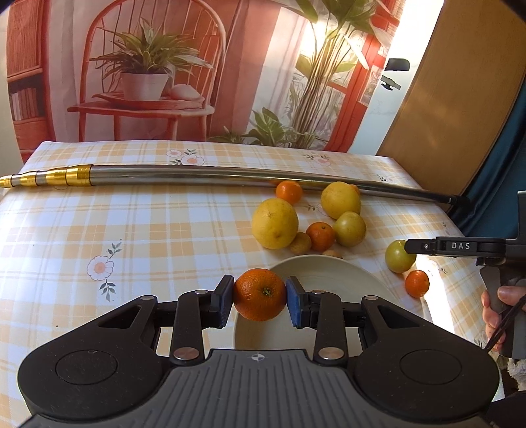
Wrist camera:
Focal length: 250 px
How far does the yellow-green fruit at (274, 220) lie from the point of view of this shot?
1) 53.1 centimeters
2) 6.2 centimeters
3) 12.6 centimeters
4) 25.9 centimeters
4)
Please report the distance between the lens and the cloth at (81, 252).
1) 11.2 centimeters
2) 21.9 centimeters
2)
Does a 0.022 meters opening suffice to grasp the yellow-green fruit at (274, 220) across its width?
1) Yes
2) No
2)
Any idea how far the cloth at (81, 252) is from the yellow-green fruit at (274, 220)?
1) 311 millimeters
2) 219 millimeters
2)
